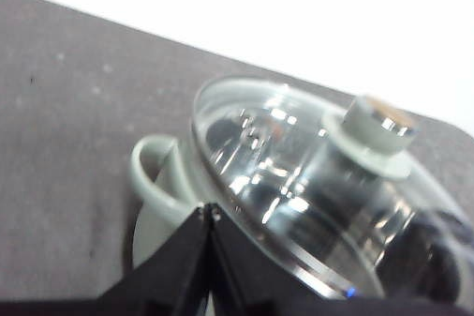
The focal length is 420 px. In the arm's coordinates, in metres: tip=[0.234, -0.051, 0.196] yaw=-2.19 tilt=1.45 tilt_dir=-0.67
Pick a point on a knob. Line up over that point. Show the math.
Knob: pixel (375, 130)
Going straight down, the gripper lands: below the picture
Offset right in the picture ≈ 0.115 m
Offset up in the picture ≈ 0.137 m
Picture right, in the arm's axes = (cos(yaw), sin(yaw)) = (cos(-2.19), sin(-2.19)) = (-0.580, -0.814)
Picture up, in the arm's axes = (-sin(yaw), cos(yaw)) = (0.814, -0.580)
Move = offset right × picture right + offset up × picture up = 0.115 × (-0.580, -0.814) + 0.137 × (0.814, -0.580) = (0.045, -0.173) m
Target = tip + move = (0.234, -0.051) + (0.045, -0.173) = (0.279, -0.224) m
Distance to move = √(0.045² + (-0.173)²) = 0.179 m
Lined up before the move (within 0.02 m)? 0.179 ≥ 0.02, so no
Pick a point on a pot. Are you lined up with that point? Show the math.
Pot: pixel (153, 231)
Going straight down, the gripper lands: below the picture
Offset right in the picture ≈ 0.008 m
Offset up in the picture ≈ 0.122 m
Picture right, in the arm's axes = (cos(yaw), sin(yaw)) = (cos(-2.19), sin(-2.19)) = (-0.580, -0.814)
Picture up, in the arm's axes = (-sin(yaw), cos(yaw)) = (0.814, -0.580)
Move = offset right × picture right + offset up × picture up = 0.008 × (-0.580, -0.814) + 0.122 × (0.814, -0.580) = (0.095, -0.077) m
Target = tip + move = (0.234, -0.051) + (0.095, -0.077) = (0.329, -0.128) m
Distance to move = √(0.095² + (-0.077)²) = 0.122 m
Lined up (within 0.02 m)? 0.122 ≥ 0.02, so no
